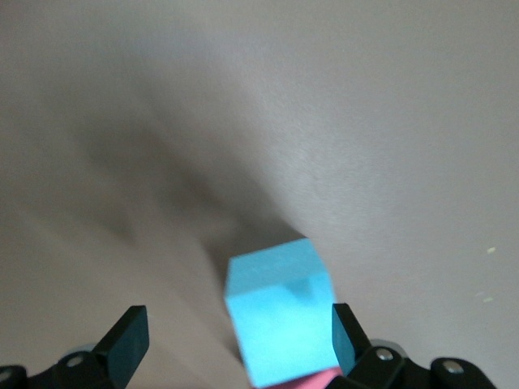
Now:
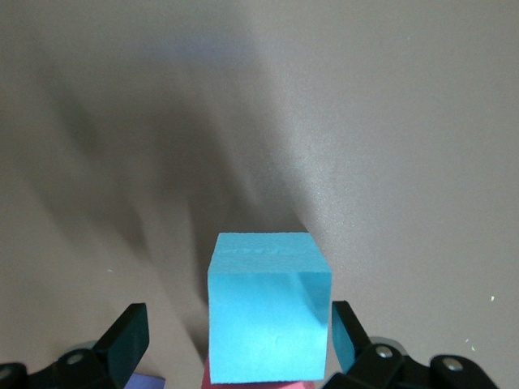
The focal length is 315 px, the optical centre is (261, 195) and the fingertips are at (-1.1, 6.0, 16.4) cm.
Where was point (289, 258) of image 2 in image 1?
[292, 267]
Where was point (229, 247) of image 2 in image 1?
[240, 269]
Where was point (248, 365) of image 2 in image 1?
[279, 366]
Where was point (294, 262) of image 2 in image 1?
[296, 270]
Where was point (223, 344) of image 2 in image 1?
[253, 352]
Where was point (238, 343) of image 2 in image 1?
[265, 349]
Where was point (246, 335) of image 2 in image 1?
[269, 342]
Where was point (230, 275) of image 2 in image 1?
[243, 295]
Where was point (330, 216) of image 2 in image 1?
[327, 220]
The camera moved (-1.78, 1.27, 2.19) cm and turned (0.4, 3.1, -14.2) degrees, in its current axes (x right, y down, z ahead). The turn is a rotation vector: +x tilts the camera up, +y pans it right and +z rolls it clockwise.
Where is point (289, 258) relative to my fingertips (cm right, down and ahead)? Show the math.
Match in image 1: (292, 267)
Lens distortion: small
Corrected for the turn = (292, 267) rotated by (-0.4, -3.1, 14.2) degrees = (256, 272)
Parallax in x = 256 - 289 = -33 px
Pixels from centre = 256 - 261 = -5 px
Depth = (focal length * move right - pixels from centre * move ahead) / parallax = (315 * (-1.78) - (-5) * 2.19) / (-33) = (-560.7 - (-10.95)) / (-33) = -549.75 / (-33) = 16.7 cm
Right of the camera = (x - centre x) * depth / focal length = (289 - 261) * 16.7 / 315 = 1.5 cm
Down from the camera = (y - centre y) * depth / focal length = (258 - 195) * 16.7 / 315 = 3.3 cm
Offset = (right, down, depth) - fingertips = (1.5, 3.3, 16.7) - (-1.1, 6.0, 16.4) = (2.6, -2.7, 0.3) cm
Between the fingers? no
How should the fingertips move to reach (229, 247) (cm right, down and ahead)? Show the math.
Match in image 1: (240, 269)
Lens distortion: small
Corrected for the turn = (240, 269) rotated by (-0.4, -3.1, 14.2) degrees = (205, 262)
Parallax in x = 205 - 229 = -24 px
Pixels from centre = 205 - 261 = -56 px
Depth = (focal length * move right - pixels from centre * move ahead) / parallax = (315 * (-1.78) - (-56) * 2.19) / (-24) = (-560.7 - (-122.64)) / (-24) = -438.06 / (-24) = 18.3 cm
Right of the camera = (x - centre x) * depth / focal length = (229 - 261) * 18.3 / 315 = -1.9 cm
Down from the camera = (y - centre y) * depth / focal length = (247 - 195) * 18.3 / 315 = 3.0 cm
Offset = (right, down, depth) - fingertips = (-1.9, 3.0, 18.3) - (-1.1, 6.0, 16.4) = (-0.8, -3.0, 1.9) cm
Between the fingers? no
